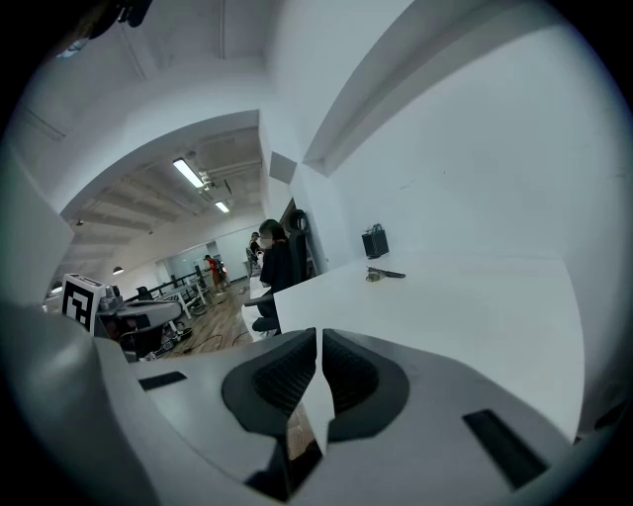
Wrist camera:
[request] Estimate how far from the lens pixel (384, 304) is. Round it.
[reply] About 34 cm.
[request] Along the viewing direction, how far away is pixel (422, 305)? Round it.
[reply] About 28 cm.
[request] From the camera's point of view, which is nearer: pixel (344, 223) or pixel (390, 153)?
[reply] Pixel (390, 153).
